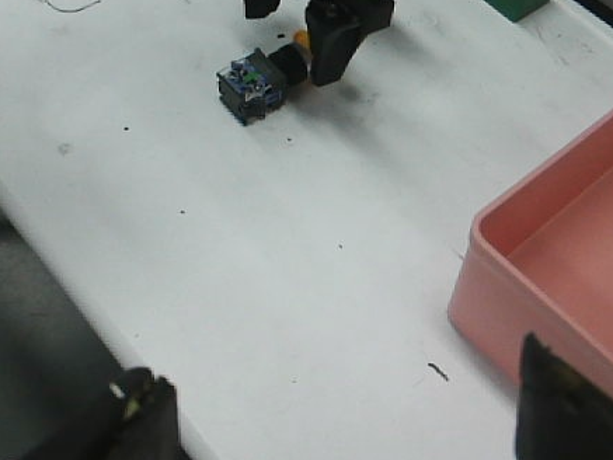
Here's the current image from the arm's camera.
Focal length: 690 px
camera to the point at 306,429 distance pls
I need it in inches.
Roughly 15.3 inches from the viewpoint.
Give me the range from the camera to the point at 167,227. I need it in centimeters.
Roughly 44.9 centimeters from the viewpoint.
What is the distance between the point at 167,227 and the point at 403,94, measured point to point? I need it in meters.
Roughly 0.208 meters in a straight line.
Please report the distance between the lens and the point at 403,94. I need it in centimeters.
I'd say 52.7 centimeters.
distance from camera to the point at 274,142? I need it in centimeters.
Estimated at 49.3 centimeters.
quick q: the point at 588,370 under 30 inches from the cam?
yes
